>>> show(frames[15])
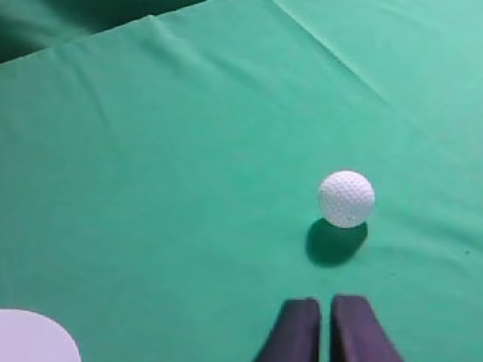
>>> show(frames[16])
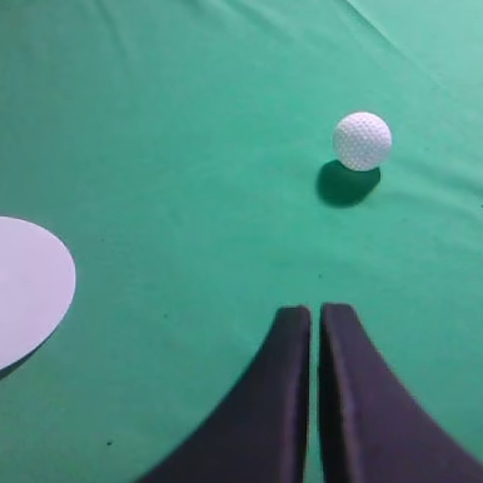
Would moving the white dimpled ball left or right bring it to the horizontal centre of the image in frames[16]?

Left.

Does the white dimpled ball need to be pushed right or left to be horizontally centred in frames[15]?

Left.

